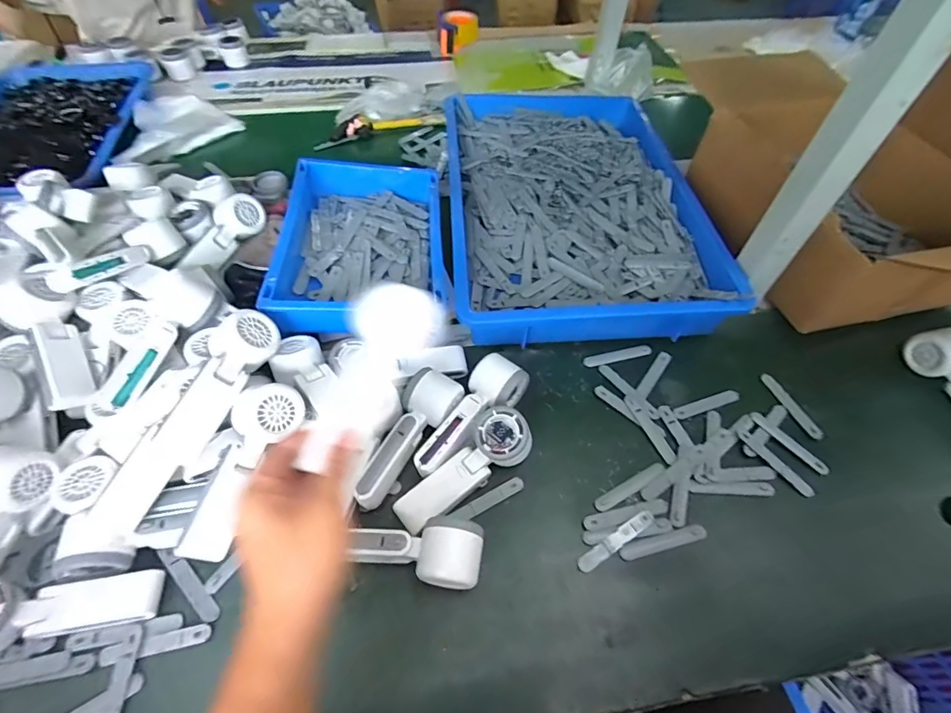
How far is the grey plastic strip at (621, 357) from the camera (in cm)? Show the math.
Edges: (583, 364), (651, 348)
True span ~ 9.4 cm
Span in the image = sqrt((651 - 583)**2 + (364 - 348)**2) = 70 px
Focal length ~ 440 px
Distance = focal length * true span / span in the image = 440 * 9.4 / 70 = 59.1 cm
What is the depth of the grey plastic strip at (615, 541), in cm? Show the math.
Edges: (578, 569), (651, 513)
True span ~ 9.6 cm
Span in the image = sqrt((651 - 578)**2 + (569 - 513)**2) = 92 px
Distance = focal length * true span / span in the image = 440 * 9.6 / 92 = 45.9 cm
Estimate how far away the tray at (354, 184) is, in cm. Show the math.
Edges: (260, 290), (452, 290)
True span ~ 26.9 cm
Span in the image = 452 - 260 = 192 px
Distance = focal length * true span / span in the image = 440 * 26.9 / 192 = 61.6 cm
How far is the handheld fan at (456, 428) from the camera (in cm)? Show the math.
Edges: (505, 358), (423, 477)
True span ~ 16.8 cm
Span in the image = sqrt((505 - 423)**2 + (477 - 358)**2) = 145 px
Distance = focal length * true span / span in the image = 440 * 16.8 / 145 = 51.0 cm
